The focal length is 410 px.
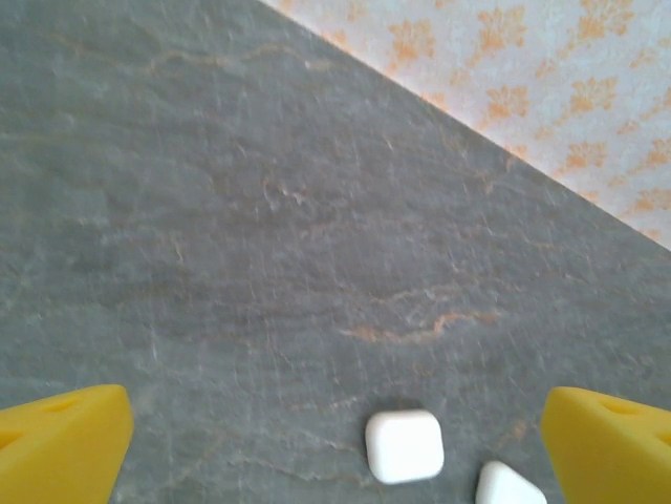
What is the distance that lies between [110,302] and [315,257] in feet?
0.490

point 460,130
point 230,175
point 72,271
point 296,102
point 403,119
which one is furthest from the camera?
point 460,130

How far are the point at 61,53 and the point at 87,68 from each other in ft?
0.066

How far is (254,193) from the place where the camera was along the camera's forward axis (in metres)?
0.331

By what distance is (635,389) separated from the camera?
453mm

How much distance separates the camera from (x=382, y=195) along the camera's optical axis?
39.5cm

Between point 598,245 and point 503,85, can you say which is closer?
point 503,85

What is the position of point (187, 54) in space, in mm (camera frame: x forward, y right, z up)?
(359, -126, 174)

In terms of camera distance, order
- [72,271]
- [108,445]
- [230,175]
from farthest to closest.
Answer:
1. [230,175]
2. [72,271]
3. [108,445]

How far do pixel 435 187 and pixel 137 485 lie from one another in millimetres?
362

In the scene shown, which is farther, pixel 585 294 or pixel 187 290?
pixel 585 294

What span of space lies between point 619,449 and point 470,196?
16.11 inches

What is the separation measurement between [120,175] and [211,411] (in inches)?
6.77

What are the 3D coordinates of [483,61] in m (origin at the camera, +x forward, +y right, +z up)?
(0.469, 0.176, 0.219)

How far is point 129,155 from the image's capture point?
0.973 feet

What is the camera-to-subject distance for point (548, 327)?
429mm

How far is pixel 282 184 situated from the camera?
34.8cm

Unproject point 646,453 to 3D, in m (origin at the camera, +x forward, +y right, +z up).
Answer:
(0.068, 0.052, -0.033)

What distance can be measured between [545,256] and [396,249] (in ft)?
0.704

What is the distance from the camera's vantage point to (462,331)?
372 mm

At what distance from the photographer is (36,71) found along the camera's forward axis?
0.290 m

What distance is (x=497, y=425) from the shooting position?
13.66 inches

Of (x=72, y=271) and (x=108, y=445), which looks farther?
(x=72, y=271)
